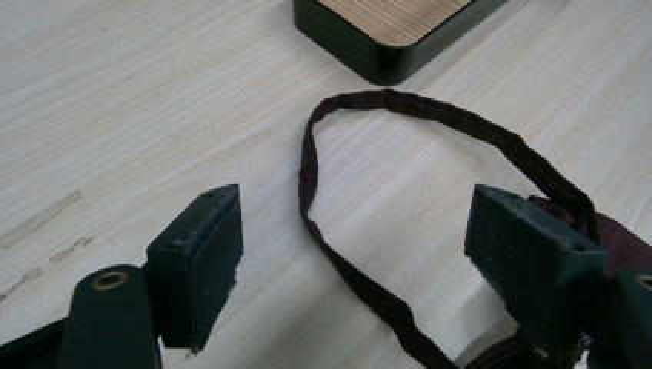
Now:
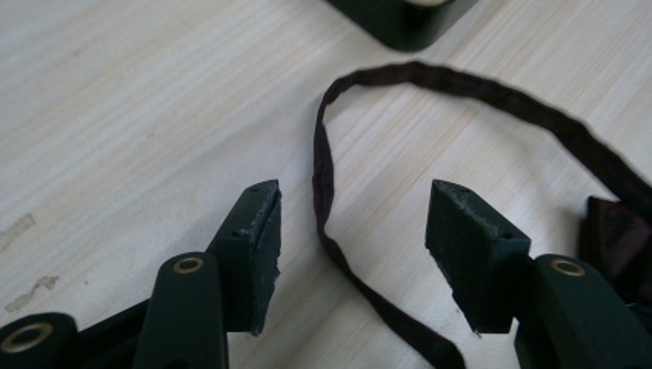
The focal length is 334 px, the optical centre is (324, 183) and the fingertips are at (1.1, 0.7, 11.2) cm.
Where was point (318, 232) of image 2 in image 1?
[302, 216]
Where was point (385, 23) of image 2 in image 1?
[366, 62]
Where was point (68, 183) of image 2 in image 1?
[110, 170]
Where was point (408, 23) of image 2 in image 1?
[383, 62]
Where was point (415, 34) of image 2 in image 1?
[391, 71]
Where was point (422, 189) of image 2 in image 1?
[388, 189]
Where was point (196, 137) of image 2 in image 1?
[212, 141]
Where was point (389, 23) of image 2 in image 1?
[369, 62]
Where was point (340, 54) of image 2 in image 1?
[331, 85]
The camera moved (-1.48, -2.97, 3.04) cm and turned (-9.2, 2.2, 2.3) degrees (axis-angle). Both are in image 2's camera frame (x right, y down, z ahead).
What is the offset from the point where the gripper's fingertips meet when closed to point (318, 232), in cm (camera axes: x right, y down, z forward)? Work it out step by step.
Match in image 1: (302, 216)
Lens distortion: small
Corrected for the turn = (302, 216) rotated by (9.2, -2.2, -2.3) degrees = (289, 163)
Disparity in y = 163 - 232 = -69 px
Pixels from centre = 163 - 183 = -20 px
Depth = (focal length * move down - pixels from centre * move ahead) / disparity = (334 * (-2.97) - (-20) * 3.04) / (-69) = (-991.98 - (-60.8)) / (-69) = -931.18 / (-69) = 13.5 cm
Right of the camera = (x - centre x) * depth / focal length = (318 - 324) * 13.5 / 334 = -0.2 cm
Down from the camera = (y - centre y) * depth / focal length = (232 - 183) * 13.5 / 334 = 2.0 cm
Offset = (right, down, depth) - fingertips = (-0.2, 2.0, 13.5) - (1.1, 0.7, 11.2) = (-1.3, 1.3, 2.3) cm
Between the fingers? no
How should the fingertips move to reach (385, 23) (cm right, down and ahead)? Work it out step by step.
Match in image 1: (366, 62)
Lens distortion: small
Corrected for the turn = (366, 62) rotated by (9.2, -2.2, -2.3) degrees = (349, -4)
Disparity in x = 349 - 385 = -36 px
Pixels from centre = 349 - 324 = 25 px
Depth = (focal length * move right - pixels from centre * move ahead) / disparity = (334 * (-1.48) - 25 * 3.04) / (-36) = (-494.32 - 76) / (-36) = -570.32 / (-36) = 15.8 cm
Right of the camera = (x - centre x) * depth / focal length = (385 - 324) * 15.8 / 334 = 2.9 cm
Down from the camera = (y - centre y) * depth / focal length = (23 - 183) * 15.8 / 334 = -7.6 cm
Offset = (right, down, depth) - fingertips = (2.9, -7.6, 15.8) - (1.1, 0.7, 11.2) = (1.8, -8.3, 4.6) cm
Between the fingers? no
